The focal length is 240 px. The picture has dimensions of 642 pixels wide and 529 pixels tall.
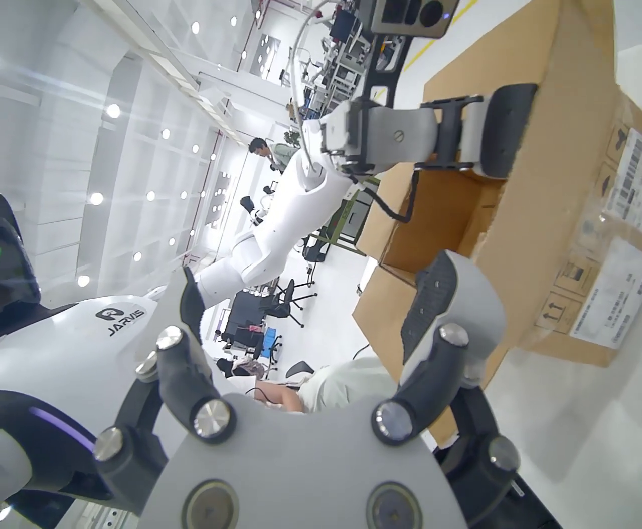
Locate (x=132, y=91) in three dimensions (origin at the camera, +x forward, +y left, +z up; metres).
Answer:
(4.319, 3.361, 3.092)

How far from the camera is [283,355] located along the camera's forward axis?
3969mm

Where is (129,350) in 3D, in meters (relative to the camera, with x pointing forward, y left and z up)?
(0.320, 0.248, -0.134)

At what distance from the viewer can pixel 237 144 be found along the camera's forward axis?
7.19 m

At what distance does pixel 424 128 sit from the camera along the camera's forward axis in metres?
0.17

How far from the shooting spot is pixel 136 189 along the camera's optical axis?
16.190ft

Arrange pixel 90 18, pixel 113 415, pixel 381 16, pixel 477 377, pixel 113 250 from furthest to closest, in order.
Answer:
pixel 113 250 > pixel 90 18 > pixel 113 415 > pixel 381 16 > pixel 477 377

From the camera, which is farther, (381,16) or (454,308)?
(381,16)

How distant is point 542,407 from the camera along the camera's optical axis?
0.27 m

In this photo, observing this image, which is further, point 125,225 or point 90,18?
point 125,225

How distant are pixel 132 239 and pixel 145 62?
140.68 inches

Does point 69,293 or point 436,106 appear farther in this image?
point 69,293

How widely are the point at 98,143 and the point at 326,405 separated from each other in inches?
222.79

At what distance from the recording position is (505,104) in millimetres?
144

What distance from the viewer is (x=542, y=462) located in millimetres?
249

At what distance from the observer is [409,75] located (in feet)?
9.45

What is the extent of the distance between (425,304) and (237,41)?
325.42 inches

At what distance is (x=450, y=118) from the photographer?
0.16m

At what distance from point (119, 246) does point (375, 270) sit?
237.60 inches

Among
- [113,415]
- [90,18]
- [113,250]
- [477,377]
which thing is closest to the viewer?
[477,377]

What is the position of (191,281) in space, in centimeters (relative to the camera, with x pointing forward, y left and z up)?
(10.5, 5.3, -1.2)

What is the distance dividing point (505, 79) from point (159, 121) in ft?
21.38

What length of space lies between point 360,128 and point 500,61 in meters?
0.27
